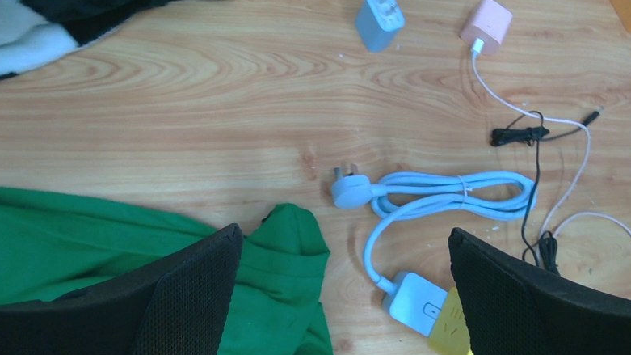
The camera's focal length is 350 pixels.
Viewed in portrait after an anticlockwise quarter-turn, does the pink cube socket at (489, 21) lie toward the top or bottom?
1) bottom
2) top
2)

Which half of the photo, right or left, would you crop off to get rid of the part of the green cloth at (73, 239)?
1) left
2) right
1)

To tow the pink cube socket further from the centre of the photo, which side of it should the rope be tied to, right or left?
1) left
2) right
2)

